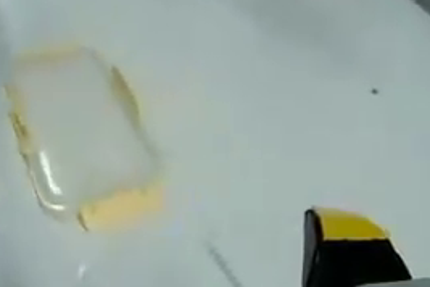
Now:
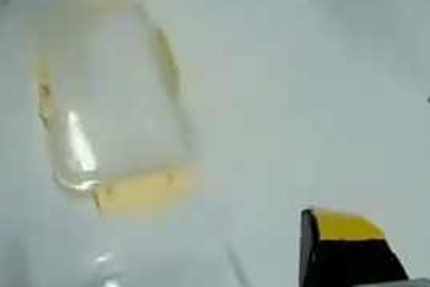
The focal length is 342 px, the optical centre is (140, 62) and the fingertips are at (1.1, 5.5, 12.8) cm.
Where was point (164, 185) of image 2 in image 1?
[140, 200]
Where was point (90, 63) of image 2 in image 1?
[55, 105]
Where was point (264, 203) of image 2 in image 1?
[237, 206]
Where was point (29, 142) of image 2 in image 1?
[12, 175]
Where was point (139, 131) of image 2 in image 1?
[109, 156]
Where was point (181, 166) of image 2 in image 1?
[153, 182]
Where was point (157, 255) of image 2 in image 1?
[142, 260]
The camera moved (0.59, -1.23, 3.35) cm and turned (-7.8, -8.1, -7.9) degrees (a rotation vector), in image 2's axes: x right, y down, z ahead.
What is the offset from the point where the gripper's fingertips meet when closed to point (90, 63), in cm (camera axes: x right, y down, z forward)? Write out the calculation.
In image 1: (55, 105)
Lens distortion: too large to triangulate
Depth: about 28.5 cm
Right of the camera = (x - centre x) * depth / focal length = (90 - 140) * 28.5 / 342 = -4.2 cm
Down from the camera = (y - centre y) * depth / focal length = (63 - 62) * 28.5 / 342 = 0.1 cm
From the fingertips = (right, down, depth) - fingertips = (-4.2, 0.1, 28.5) - (1.1, 5.5, 12.8) = (-5.3, -5.4, 15.7) cm
Between the fingers? no
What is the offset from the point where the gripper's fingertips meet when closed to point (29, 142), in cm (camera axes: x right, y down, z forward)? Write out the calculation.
In image 1: (12, 175)
Lens distortion: too large to triangulate
Depth: about 23.3 cm
Right of the camera: about -8.0 cm
Down from the camera: about 5.8 cm
From the fingertips = (right, down, depth) - fingertips = (-8.0, 5.8, 23.3) - (1.1, 5.5, 12.8) = (-9.1, 0.3, 10.5) cm
Between the fingers? no
